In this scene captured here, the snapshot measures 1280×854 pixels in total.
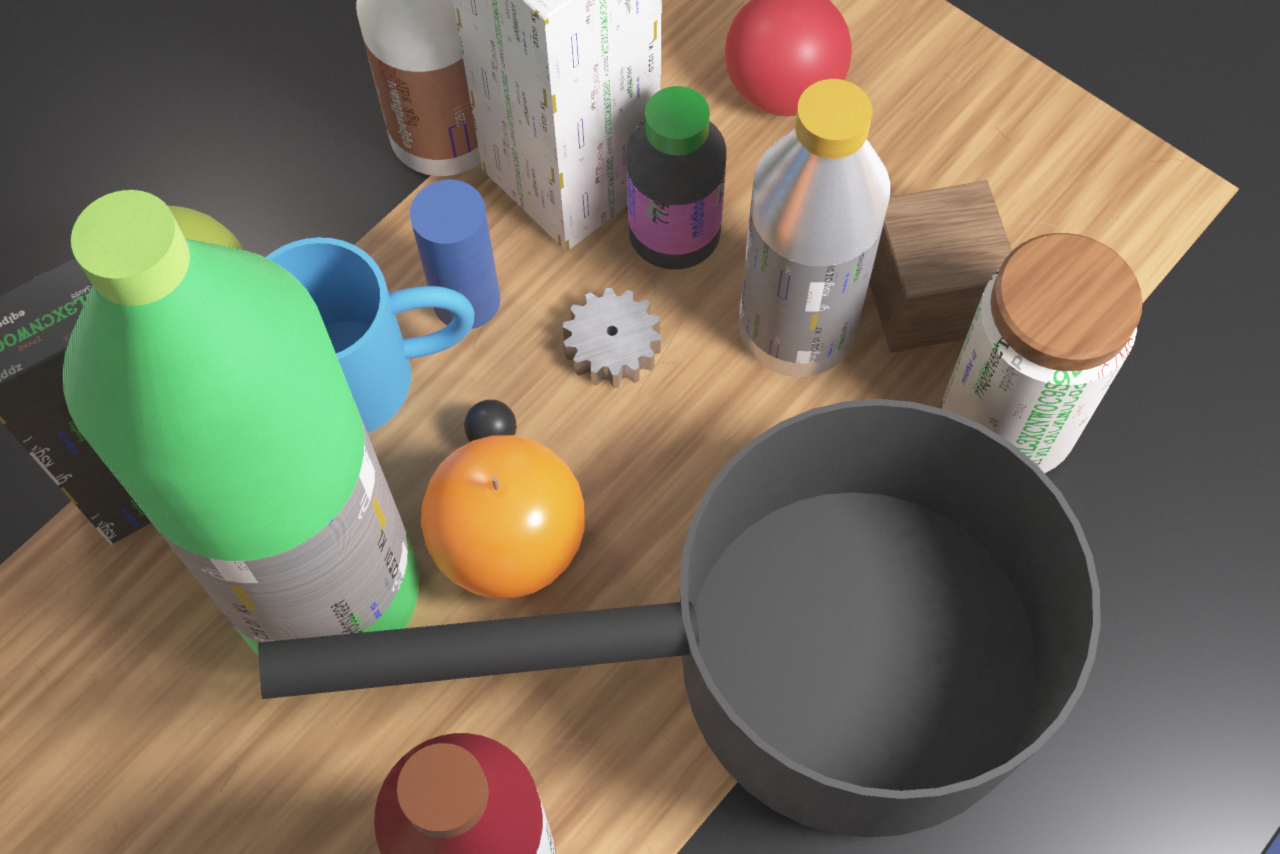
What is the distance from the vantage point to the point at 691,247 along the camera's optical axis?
79.0cm

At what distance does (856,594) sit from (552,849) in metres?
0.19

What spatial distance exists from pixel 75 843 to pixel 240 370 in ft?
1.00

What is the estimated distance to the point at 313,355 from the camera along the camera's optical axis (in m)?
0.52

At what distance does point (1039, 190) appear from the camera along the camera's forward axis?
0.83 m

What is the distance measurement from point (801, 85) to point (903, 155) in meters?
0.07

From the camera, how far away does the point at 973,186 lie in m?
0.76

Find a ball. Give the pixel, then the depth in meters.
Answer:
[489, 420], 0.744 meters

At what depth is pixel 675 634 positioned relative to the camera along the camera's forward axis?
24.69 inches

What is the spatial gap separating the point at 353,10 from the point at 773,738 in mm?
471

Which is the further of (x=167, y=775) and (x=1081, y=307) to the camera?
(x=167, y=775)

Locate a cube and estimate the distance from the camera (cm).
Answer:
[936,263], 74.2 cm

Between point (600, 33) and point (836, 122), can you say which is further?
point (600, 33)

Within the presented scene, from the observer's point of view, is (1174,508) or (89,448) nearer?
(89,448)

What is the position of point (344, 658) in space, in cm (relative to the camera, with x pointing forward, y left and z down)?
(59.8, 11.3, 8.8)

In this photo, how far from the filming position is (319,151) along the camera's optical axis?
842mm

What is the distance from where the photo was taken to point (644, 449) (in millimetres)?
765

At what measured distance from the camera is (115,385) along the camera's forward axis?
19.23 inches

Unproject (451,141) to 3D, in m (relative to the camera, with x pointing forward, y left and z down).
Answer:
(0.806, 0.097, -0.147)
